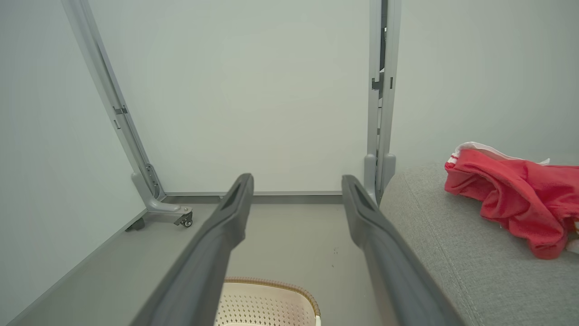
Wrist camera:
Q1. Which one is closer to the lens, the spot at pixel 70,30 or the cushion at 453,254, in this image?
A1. the cushion at 453,254

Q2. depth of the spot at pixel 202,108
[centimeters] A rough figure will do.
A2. 84 centimeters

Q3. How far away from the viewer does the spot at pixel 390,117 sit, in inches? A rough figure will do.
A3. 29 inches

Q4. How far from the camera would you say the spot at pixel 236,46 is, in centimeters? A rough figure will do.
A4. 73 centimeters

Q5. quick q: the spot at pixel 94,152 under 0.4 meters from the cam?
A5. no

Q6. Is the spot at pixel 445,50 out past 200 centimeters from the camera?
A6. no

